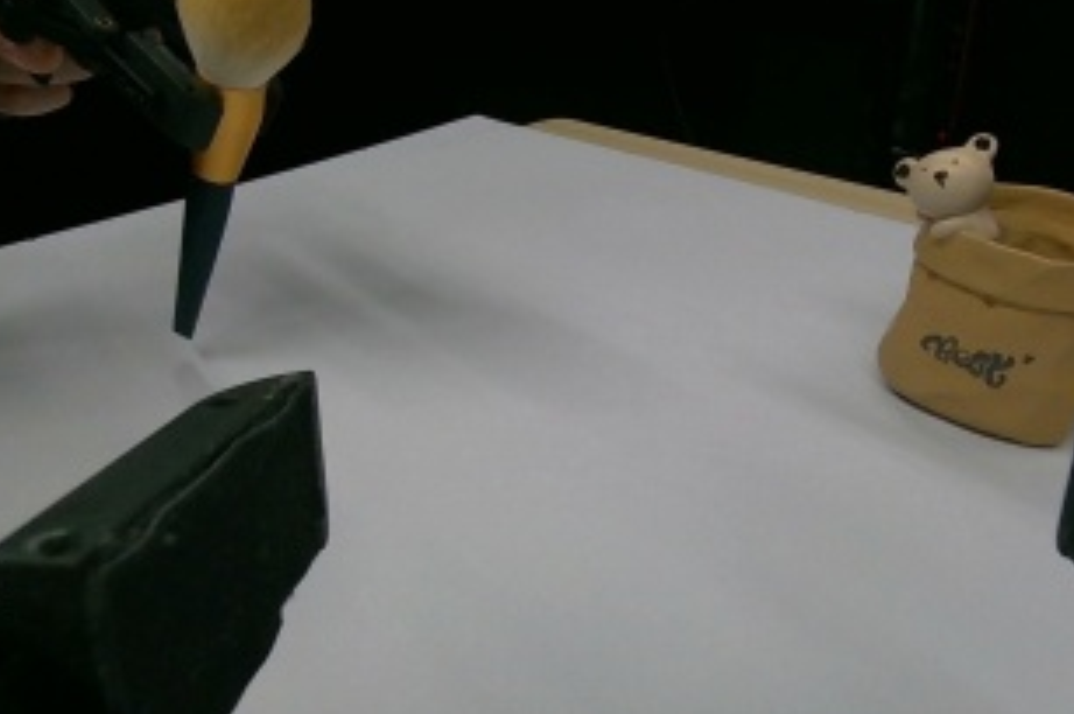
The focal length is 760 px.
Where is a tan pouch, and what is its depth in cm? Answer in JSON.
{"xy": [1005, 334], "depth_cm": 26.4}
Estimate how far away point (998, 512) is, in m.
0.254
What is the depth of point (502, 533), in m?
0.258
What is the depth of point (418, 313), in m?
0.396
